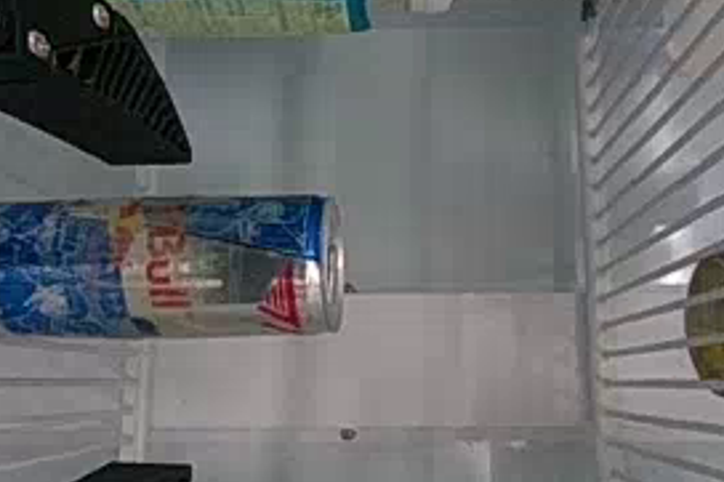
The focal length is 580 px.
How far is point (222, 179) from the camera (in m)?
0.37
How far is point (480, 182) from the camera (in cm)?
36.8
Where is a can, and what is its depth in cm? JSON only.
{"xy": [190, 264], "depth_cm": 19.3}
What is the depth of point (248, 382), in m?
0.35
